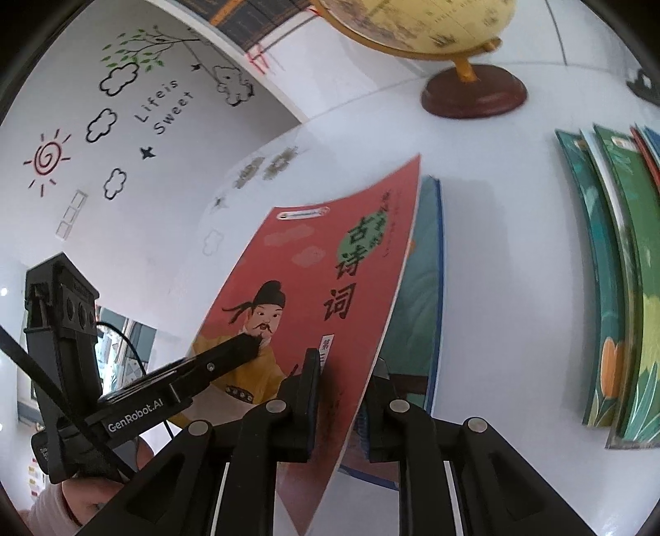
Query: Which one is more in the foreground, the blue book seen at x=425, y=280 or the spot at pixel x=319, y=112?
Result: The blue book seen at x=425, y=280
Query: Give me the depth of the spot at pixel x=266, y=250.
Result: Roughly 221 mm
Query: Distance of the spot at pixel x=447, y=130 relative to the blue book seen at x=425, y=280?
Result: Roughly 176 mm
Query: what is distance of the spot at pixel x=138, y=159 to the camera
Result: Roughly 948 mm
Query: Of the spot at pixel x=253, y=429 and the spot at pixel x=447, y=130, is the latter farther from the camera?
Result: Yes
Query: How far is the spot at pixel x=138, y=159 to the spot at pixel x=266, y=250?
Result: Roughly 1432 mm
